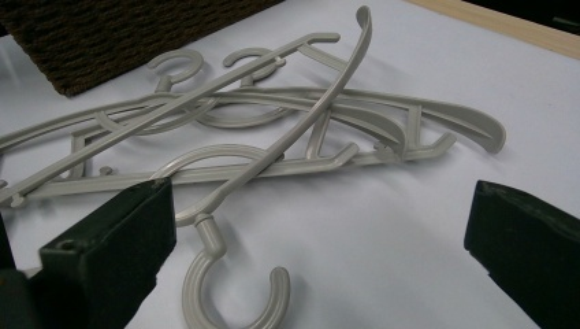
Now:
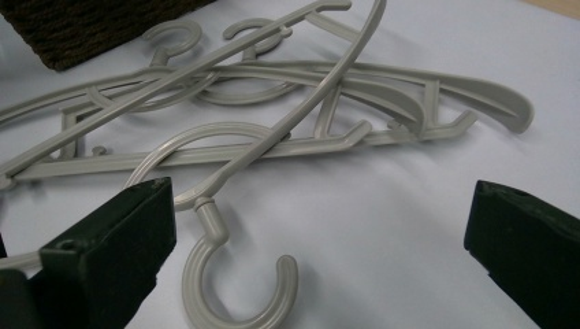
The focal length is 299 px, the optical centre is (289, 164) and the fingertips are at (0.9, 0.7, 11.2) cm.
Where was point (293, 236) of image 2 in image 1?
[287, 249]
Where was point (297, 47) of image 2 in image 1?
[291, 74]
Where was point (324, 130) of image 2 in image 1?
[315, 152]
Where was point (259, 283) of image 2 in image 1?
[254, 293]
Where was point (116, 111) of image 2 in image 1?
[124, 134]
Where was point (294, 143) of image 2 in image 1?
[288, 163]
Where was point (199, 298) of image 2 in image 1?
[198, 308]
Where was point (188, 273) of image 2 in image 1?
[187, 285]
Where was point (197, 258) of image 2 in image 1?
[197, 271]
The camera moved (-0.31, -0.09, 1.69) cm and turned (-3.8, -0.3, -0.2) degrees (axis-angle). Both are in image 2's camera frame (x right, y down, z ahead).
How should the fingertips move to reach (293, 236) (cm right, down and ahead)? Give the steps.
Match in image 1: (287, 249)
Lens distortion: small
With the camera's turn undone = (287, 249) rotated by (3.8, 0.3, 0.2) degrees = (288, 228)
Parallax in y = 228 - 236 = -8 px, too small to triangulate
Depth by eye ~ 18.9 cm
Right of the camera = (x - centre x) * depth / focal length = (293 - 289) * 18.9 / 299 = 0.3 cm
Down from the camera = (y - centre y) * depth / focal length = (236 - 164) * 18.9 / 299 = 4.6 cm
From the fingertips = (right, down, depth) - fingertips = (0.3, 4.6, 18.9) - (0.9, 0.7, 11.2) = (-0.6, 3.9, 7.7) cm
Between the fingers? no
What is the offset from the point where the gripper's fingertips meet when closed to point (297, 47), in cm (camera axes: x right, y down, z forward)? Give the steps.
Match in image 1: (291, 74)
Lens distortion: small
With the camera's turn undone = (291, 74) rotated by (3.8, 0.3, 0.2) degrees = (293, 52)
Parallax in y = 52 - 47 = 5 px, too small to triangulate
Depth by eye ~ 29.5 cm
Right of the camera = (x - centre x) * depth / focal length = (297 - 289) * 29.5 / 299 = 0.8 cm
Down from the camera = (y - centre y) * depth / focal length = (47 - 164) * 29.5 / 299 = -11.5 cm
From the fingertips = (right, down, depth) - fingertips = (0.8, -11.5, 29.5) - (0.9, 0.7, 11.2) = (-0.1, -12.2, 18.3) cm
Between the fingers? no
